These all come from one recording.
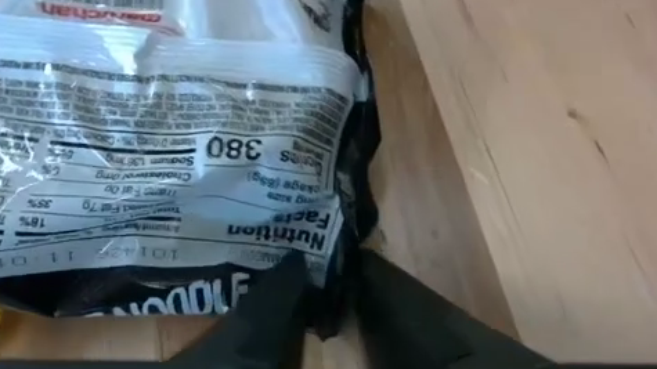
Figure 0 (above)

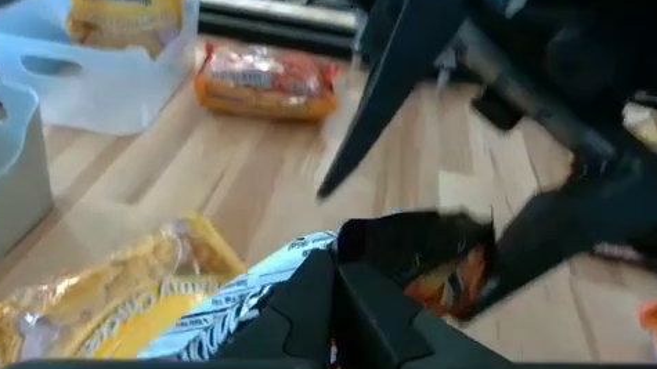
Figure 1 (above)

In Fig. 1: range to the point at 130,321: 208 millimetres.
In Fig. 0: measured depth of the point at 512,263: 103 millimetres.
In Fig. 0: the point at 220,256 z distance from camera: 93 millimetres.
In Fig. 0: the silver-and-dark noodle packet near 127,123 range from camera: 91 millimetres.
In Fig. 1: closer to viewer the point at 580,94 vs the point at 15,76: The point at 580,94.
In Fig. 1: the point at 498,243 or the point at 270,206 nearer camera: The point at 498,243.
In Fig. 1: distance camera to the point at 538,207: 165 millimetres.
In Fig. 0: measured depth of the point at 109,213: 87 millimetres.
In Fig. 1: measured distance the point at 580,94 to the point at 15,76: 405 millimetres.
